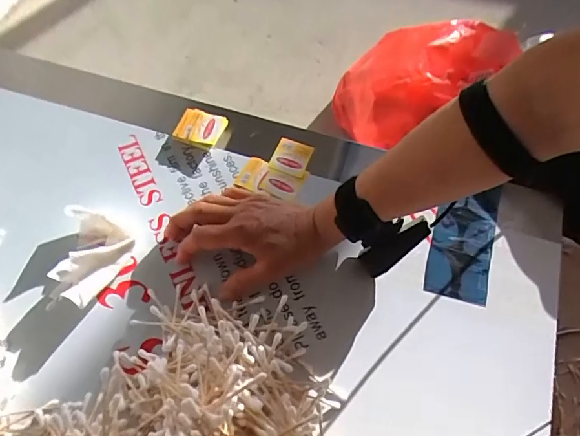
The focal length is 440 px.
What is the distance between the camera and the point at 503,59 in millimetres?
1097

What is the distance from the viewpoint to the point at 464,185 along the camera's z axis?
0.341 m

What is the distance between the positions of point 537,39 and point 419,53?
0.976 feet

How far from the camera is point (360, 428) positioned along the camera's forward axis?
0.370 meters

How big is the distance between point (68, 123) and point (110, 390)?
1.049 feet

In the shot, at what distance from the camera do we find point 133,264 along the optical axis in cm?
43.5

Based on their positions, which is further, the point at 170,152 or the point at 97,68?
the point at 97,68

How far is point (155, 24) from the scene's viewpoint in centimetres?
126.2

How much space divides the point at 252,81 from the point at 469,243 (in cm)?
86.7

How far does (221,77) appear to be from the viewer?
114.8cm

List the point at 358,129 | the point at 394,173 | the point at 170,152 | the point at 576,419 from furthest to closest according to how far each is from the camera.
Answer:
the point at 358,129
the point at 576,419
the point at 170,152
the point at 394,173

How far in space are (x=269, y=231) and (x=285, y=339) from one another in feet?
0.318

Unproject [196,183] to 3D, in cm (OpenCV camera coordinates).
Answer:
(-10.1, -3.7, 47.2)

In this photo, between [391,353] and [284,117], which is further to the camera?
[284,117]

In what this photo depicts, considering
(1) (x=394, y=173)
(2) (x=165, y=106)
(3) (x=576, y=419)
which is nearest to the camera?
(1) (x=394, y=173)

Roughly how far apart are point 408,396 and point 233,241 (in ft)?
0.672

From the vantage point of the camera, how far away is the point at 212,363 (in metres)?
0.336

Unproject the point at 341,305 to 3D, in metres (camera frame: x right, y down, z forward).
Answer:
(0.049, 0.083, 0.413)

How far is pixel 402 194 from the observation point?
35.6 centimetres

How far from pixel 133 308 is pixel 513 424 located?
35.0 centimetres

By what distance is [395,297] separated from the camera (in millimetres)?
416

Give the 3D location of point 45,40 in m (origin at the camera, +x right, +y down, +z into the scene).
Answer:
(-0.671, -0.487, 1.202)

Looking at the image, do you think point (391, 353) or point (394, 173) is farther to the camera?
point (391, 353)
